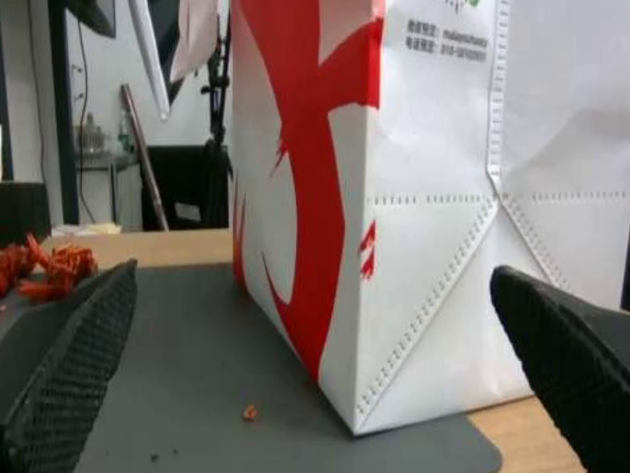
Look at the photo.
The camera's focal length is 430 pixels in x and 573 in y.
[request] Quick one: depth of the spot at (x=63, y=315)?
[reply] 9cm
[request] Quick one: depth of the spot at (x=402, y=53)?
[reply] 21cm
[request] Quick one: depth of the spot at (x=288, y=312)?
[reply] 29cm
